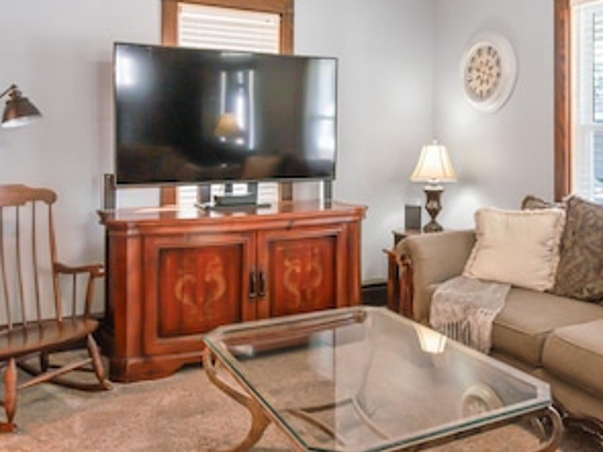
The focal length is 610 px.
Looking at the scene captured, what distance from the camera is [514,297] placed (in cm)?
286

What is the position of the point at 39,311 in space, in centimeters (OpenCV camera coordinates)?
(-138, 45, 337)

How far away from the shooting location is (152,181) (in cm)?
344

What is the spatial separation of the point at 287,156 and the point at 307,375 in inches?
73.4

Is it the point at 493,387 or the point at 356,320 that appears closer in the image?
the point at 493,387

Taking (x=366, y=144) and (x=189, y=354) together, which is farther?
(x=366, y=144)

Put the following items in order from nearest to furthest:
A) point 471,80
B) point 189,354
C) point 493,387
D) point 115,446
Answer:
point 493,387 < point 115,446 < point 189,354 < point 471,80

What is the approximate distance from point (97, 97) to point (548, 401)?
2936 mm

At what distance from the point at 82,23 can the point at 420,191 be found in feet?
8.44

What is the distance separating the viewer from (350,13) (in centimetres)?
428

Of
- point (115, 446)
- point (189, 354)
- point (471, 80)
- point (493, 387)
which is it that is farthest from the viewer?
point (471, 80)

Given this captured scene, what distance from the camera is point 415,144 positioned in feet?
15.1

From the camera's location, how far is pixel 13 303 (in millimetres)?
3542

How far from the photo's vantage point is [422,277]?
3.16 meters

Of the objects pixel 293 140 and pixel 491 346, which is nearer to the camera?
pixel 491 346

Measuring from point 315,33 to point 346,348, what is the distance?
8.17 feet

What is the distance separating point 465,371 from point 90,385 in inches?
73.2

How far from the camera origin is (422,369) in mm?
2198

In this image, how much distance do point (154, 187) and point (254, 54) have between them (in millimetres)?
974

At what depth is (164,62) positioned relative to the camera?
3.40 m

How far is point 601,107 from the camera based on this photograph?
3.43 m

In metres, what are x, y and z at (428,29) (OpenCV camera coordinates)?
(0.98, -1.51, 4.56)

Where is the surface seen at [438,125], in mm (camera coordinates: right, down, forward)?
(1050, -769, 4587)
